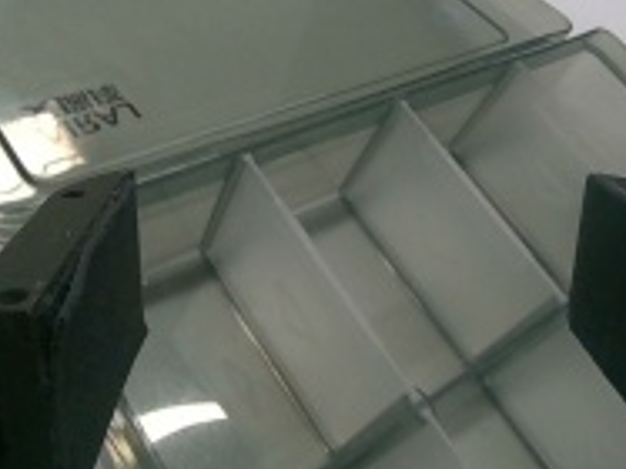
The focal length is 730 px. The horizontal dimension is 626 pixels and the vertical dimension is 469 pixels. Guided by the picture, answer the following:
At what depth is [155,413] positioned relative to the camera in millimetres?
164

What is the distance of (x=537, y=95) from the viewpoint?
0.209 m

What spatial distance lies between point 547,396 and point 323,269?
71mm

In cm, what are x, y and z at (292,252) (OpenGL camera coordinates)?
(-0.4, -0.4, -15.4)

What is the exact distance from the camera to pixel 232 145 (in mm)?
162

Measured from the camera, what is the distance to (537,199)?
22.1 cm

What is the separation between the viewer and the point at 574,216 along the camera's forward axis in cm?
21.3

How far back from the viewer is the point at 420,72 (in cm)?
26.1

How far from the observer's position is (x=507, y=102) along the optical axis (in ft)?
0.712

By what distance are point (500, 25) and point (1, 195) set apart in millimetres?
205

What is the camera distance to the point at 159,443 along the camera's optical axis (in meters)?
0.161

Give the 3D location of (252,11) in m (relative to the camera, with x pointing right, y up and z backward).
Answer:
(-0.021, 0.077, -0.248)

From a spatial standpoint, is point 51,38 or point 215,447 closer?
point 215,447

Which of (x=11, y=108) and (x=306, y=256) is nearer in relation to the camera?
(x=306, y=256)

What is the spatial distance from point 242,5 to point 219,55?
0.028m

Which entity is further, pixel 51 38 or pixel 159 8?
pixel 159 8
